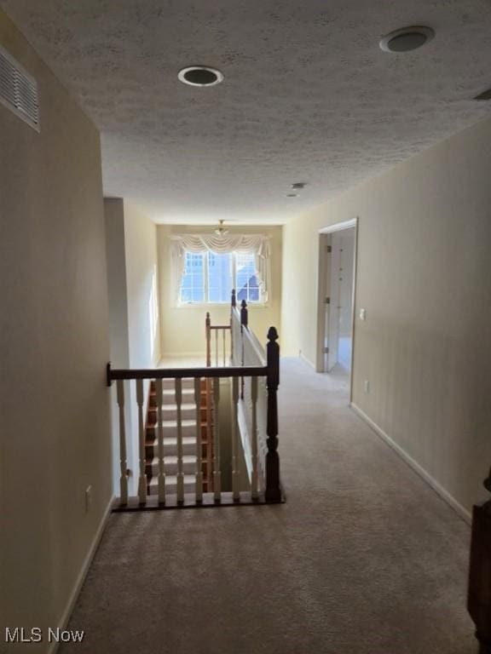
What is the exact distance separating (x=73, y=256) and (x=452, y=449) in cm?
253

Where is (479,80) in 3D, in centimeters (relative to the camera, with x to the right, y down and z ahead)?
(103, -109, 187)

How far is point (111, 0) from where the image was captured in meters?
1.28

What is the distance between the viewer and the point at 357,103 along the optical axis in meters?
2.12

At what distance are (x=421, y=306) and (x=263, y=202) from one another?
9.73 feet

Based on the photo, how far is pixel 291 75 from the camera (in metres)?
1.79

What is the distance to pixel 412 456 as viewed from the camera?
328 centimetres

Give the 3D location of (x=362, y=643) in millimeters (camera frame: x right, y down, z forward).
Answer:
(480, 1296, 1733)

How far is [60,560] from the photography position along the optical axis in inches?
69.3

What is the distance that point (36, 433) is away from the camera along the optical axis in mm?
1529

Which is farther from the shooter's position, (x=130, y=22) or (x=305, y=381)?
(x=305, y=381)

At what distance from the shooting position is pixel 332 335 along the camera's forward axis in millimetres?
6199

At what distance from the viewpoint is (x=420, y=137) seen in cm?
271

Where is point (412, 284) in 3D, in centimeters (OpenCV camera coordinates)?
(128, -32, 325)

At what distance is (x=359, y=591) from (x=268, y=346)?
1378 mm

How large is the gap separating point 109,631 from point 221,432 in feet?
19.6

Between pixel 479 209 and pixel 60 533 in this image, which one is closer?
pixel 60 533

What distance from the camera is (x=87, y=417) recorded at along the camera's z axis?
2199 millimetres

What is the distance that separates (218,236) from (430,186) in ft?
19.9

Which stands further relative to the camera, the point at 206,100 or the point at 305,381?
the point at 305,381

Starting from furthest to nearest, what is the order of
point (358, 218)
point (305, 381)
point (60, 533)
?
point (305, 381) → point (358, 218) → point (60, 533)

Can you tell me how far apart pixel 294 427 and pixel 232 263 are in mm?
5393

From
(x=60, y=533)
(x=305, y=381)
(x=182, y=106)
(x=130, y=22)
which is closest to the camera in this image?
(x=130, y=22)
